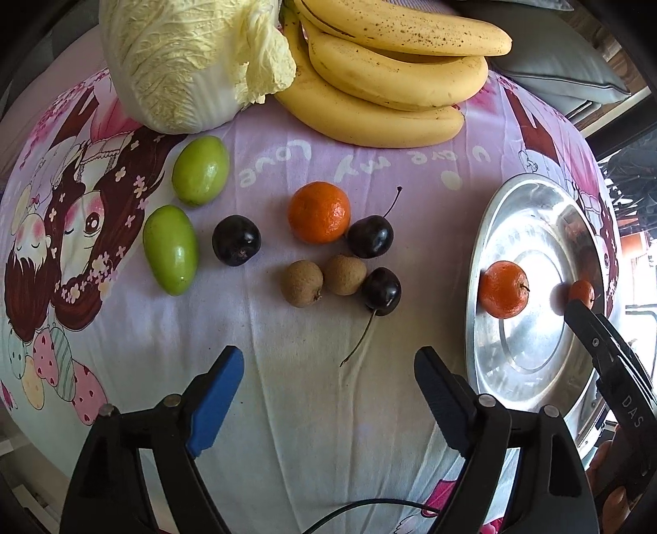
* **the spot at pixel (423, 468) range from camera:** 14.1 cm
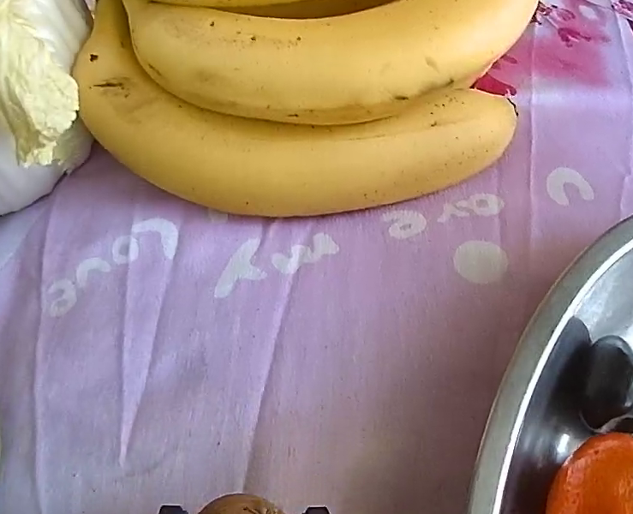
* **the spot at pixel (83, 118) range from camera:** 17.8 cm
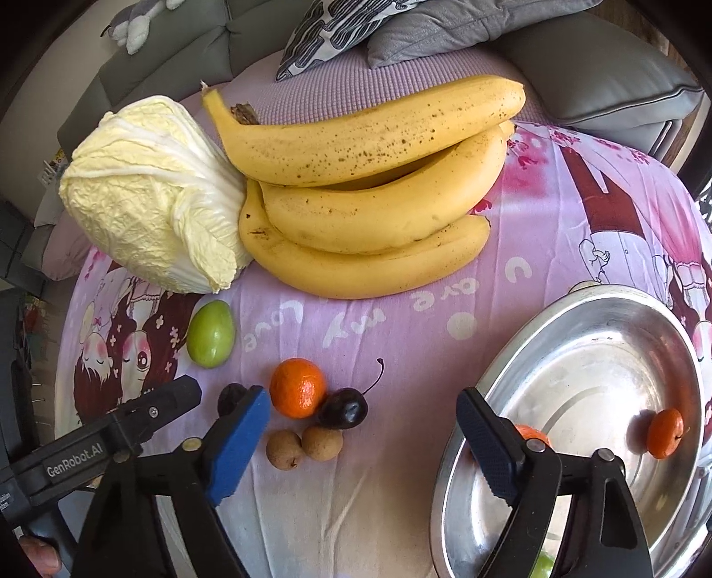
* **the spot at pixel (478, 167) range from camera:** 12.6 cm
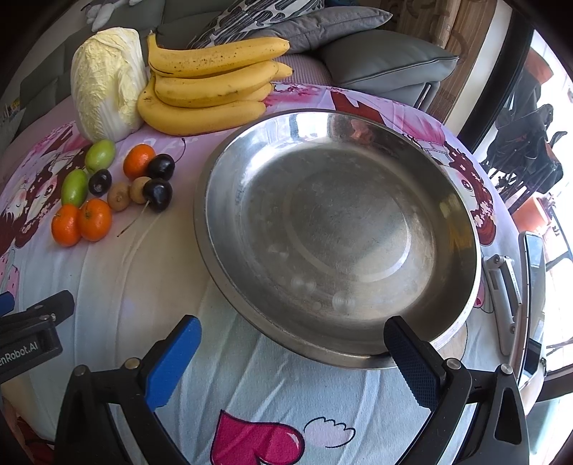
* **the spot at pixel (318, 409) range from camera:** 9.9 cm
